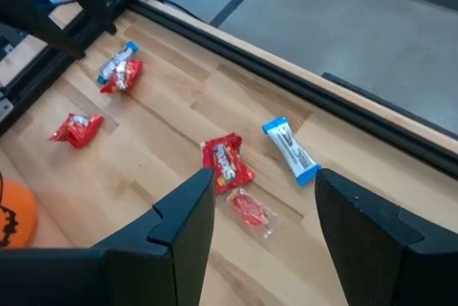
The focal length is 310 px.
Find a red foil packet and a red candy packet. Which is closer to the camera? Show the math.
Red foil packet: pixel (128, 68), depth ≈ 50.9 cm
Red candy packet: pixel (233, 174), depth ≈ 38.4 cm
Depths: 38.4 < 50.9
Closer to the camera: red candy packet
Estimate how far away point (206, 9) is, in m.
1.816
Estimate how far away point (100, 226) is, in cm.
42.4
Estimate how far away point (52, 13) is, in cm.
68.6
